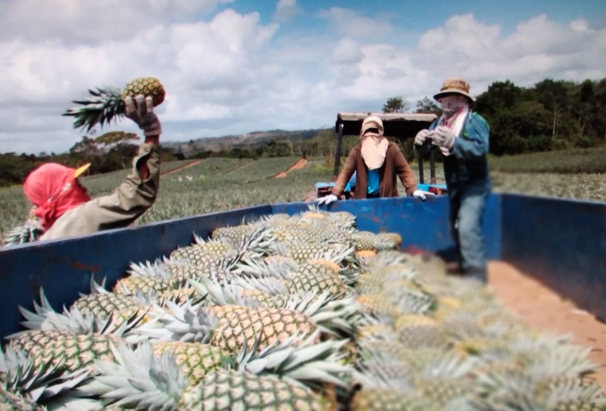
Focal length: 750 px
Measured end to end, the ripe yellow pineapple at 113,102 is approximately 0.3 metres.
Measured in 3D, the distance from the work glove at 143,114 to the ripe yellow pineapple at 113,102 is 0.2 metres.
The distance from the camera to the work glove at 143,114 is 2.7 metres.
